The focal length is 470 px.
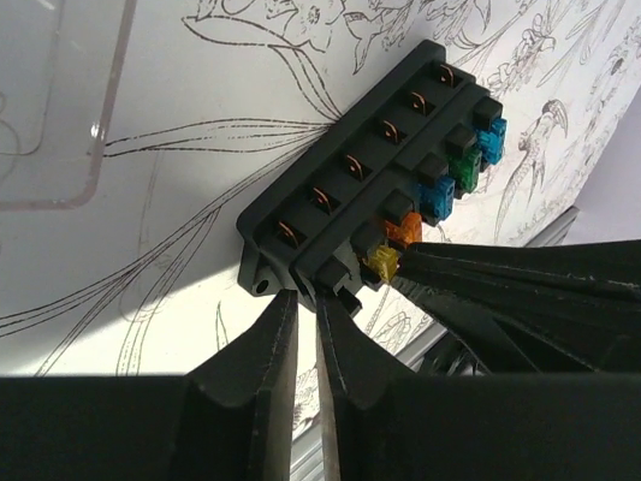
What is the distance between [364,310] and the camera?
0.261m

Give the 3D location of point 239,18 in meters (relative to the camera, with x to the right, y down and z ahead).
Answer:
(-0.018, -0.050, 0.105)

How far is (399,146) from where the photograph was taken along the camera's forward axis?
0.497 ft

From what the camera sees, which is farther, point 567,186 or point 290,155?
point 567,186

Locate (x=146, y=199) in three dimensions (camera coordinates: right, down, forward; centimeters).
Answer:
(-4.2, -1.0, 11.2)

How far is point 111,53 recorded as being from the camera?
0.088m

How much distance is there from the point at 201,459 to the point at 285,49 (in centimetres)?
10.2

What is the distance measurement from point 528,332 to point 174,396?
0.099m

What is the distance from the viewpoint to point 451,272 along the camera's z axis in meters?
0.136

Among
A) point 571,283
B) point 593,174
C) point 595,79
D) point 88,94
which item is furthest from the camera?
point 593,174

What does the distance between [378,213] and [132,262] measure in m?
0.072

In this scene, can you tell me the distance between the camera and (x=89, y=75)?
3.43 inches

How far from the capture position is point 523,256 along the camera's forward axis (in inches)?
4.91

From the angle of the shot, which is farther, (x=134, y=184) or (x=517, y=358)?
(x=517, y=358)

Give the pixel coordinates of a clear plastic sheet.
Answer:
[22,87]

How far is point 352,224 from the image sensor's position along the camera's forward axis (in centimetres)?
14.2

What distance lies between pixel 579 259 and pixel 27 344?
0.134 metres

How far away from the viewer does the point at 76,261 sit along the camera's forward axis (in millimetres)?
106
